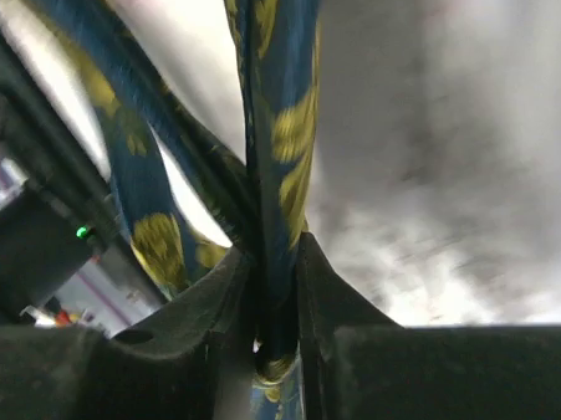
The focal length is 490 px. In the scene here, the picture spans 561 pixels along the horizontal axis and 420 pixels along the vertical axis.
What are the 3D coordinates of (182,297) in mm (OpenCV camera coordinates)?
(-19, 17, 96)

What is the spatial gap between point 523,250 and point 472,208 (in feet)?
0.058

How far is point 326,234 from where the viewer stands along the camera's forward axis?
180mm

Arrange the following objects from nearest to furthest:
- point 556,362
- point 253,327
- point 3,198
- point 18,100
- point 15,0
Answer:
1. point 556,362
2. point 253,327
3. point 15,0
4. point 18,100
5. point 3,198

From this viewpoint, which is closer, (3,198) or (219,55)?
(219,55)

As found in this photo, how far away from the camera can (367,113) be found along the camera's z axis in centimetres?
12.5

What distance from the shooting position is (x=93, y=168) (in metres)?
0.288

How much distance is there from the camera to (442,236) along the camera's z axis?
143 millimetres

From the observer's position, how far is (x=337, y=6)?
107 mm

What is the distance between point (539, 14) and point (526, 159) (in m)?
0.035

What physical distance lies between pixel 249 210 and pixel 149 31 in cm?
6.9

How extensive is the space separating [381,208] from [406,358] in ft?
0.391

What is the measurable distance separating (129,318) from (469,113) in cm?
43.6

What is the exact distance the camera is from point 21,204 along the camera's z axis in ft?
0.993

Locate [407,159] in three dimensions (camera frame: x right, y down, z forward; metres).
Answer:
(0.034, -0.013, 0.129)

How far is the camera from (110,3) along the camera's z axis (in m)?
0.156

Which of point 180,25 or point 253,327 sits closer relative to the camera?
point 253,327

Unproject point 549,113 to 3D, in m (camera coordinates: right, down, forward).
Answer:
(0.055, -0.020, 0.096)

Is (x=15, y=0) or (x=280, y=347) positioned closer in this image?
(x=280, y=347)

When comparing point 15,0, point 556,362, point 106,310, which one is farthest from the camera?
point 106,310

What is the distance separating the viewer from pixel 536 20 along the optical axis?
3.31 inches

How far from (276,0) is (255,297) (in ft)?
0.230

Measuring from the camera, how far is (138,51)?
0.157 meters
